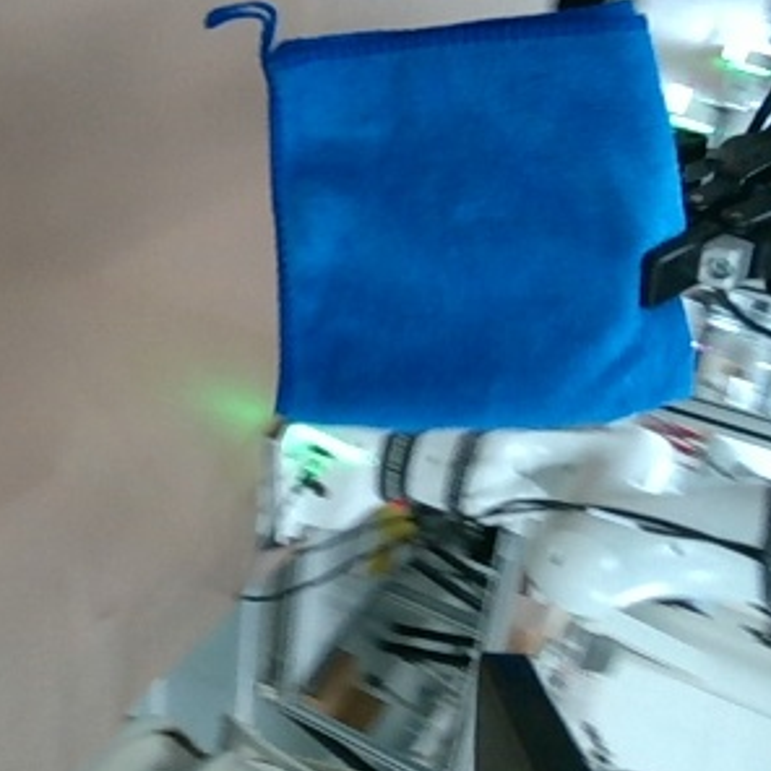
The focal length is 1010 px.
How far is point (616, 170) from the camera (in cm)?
38.1
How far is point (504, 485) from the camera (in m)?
1.096
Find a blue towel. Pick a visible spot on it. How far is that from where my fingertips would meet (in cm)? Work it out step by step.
Where the fingertips would meet: pixel (179, 713), depth ~ 16.4 cm
Blue towel: pixel (475, 175), depth ~ 38.7 cm
Forward = object depth - fingertip depth = 38.7 - 16.4 = 22.3 cm
Right of the fingertips ~ 10.0 cm
Down from the fingertips ~ -12.2 cm
Straight-line distance = sqrt(forward**2 + right**2 + down**2) = sqrt(22.3**2 + 10.0**2 + (-12.2)**2) = 27.3 cm
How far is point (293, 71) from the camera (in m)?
0.389
